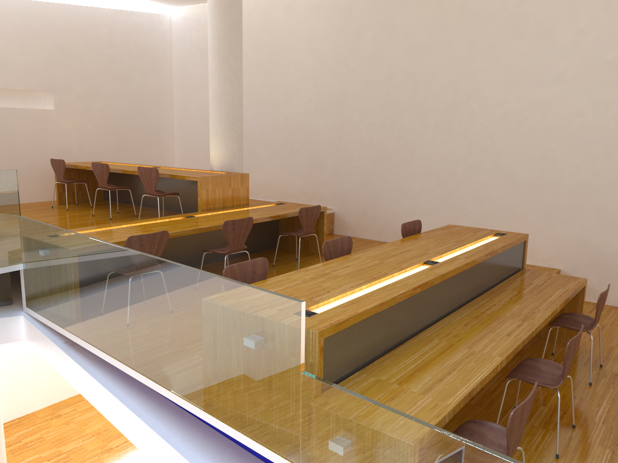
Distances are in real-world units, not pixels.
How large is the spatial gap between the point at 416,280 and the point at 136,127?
289 inches

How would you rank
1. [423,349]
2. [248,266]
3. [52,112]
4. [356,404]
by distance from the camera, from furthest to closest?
[52,112]
[248,266]
[423,349]
[356,404]

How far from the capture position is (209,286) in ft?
8.84

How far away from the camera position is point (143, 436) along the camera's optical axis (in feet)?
10.7

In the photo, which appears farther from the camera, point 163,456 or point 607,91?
point 607,91

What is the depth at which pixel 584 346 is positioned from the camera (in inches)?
183

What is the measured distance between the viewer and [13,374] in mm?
8138

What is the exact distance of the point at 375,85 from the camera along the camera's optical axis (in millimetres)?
7204

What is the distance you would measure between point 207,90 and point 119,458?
233 inches

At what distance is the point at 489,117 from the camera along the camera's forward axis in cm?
633

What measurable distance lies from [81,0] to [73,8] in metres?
0.29

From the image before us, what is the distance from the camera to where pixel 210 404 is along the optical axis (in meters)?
2.82

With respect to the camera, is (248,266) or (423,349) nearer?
(423,349)

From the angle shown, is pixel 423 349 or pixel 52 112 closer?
pixel 423 349

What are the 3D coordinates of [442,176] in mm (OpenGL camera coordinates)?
(1689, 693, -6794)

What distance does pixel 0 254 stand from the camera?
426 cm

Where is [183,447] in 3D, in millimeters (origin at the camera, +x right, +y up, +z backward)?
(-716, -1228, -3046)

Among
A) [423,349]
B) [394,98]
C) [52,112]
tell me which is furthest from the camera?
[52,112]

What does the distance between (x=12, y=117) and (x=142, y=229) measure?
4344mm

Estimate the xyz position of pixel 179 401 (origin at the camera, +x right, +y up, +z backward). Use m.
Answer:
(-0.73, -0.96, -3.02)

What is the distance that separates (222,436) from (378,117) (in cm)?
513

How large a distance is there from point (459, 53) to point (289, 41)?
8.85ft

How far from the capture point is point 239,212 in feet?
19.2
